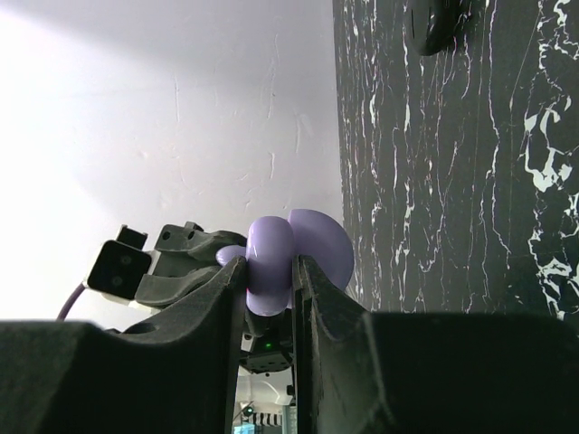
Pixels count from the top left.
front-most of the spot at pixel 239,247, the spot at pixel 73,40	spot at pixel 239,247
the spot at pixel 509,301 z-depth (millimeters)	213
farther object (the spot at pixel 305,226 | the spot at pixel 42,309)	spot at pixel 42,309
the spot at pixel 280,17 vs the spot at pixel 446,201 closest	spot at pixel 446,201
